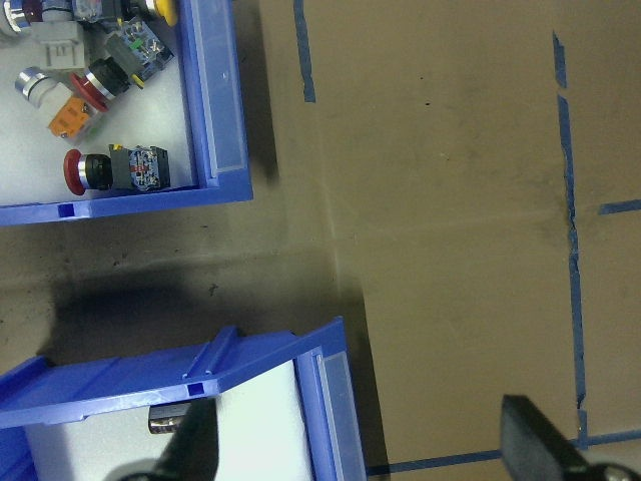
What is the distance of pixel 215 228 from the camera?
0.444m

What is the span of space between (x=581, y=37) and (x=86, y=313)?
54.0cm

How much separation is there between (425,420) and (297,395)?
0.137m

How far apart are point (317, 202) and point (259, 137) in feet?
0.269

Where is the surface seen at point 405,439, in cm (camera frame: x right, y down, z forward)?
(8.2, 20.4, 47.2)

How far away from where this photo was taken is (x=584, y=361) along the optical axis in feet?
1.535

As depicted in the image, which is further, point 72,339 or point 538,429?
point 72,339

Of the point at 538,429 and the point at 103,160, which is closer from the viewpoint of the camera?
the point at 538,429

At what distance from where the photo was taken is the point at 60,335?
1.479ft

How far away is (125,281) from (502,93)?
40.1 centimetres

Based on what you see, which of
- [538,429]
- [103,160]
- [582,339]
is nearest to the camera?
[538,429]

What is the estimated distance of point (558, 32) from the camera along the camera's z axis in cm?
43.2

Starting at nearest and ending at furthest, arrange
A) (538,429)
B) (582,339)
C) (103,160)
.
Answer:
(538,429)
(103,160)
(582,339)

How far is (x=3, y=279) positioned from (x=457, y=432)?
47.3 cm

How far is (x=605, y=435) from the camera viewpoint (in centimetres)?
47.8

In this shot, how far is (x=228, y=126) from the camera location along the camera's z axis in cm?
38.2

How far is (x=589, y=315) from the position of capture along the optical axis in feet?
1.518

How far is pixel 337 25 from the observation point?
1.398ft

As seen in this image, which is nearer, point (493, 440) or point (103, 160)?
point (103, 160)

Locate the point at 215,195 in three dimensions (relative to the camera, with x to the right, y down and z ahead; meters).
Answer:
(-0.088, -0.035, 0.374)

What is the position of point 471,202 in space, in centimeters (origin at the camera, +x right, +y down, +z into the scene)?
(14.2, -3.6, 44.7)

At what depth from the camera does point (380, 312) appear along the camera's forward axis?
0.457 metres

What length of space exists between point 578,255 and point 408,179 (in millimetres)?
185
